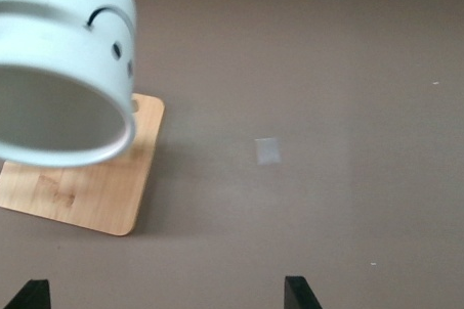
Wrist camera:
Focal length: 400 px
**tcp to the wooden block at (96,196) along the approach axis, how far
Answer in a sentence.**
Depth-wise, along the approach, the wooden block at (96,196) lies in front of the fingers by 26.5 centimetres.

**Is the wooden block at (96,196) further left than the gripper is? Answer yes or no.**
Yes

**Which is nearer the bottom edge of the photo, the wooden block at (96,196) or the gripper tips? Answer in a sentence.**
The gripper tips are closer to the bottom edge than the wooden block at (96,196).

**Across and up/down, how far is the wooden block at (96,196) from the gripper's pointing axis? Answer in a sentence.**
The sideways and vertical offset from the gripper's axis to the wooden block at (96,196) is 9.7 centimetres to the left and 2.6 centimetres down.

